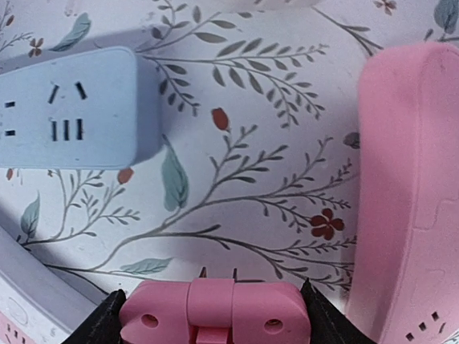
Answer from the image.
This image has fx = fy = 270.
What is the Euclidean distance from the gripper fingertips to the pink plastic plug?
1.8 cm

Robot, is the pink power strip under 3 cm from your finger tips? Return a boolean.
false

